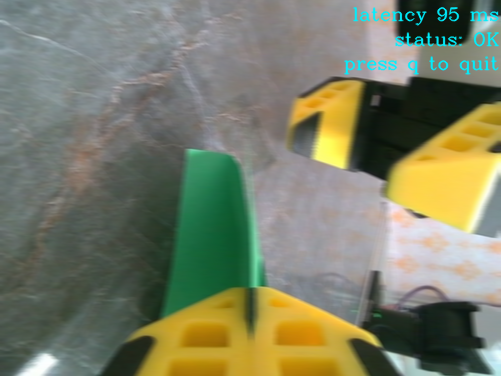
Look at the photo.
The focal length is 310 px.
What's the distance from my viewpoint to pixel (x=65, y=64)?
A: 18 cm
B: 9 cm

B

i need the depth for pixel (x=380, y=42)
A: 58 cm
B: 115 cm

A

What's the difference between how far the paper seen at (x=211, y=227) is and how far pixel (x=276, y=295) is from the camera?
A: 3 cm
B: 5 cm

B

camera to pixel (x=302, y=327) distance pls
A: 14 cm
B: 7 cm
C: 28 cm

B

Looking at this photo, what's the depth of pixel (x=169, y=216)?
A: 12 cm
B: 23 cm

A

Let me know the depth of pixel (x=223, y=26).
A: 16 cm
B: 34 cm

A

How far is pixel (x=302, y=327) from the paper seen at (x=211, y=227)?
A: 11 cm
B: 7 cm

B

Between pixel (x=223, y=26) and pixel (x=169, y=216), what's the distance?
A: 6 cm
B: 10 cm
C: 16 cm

B

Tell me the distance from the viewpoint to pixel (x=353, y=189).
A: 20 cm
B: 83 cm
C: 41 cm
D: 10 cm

C

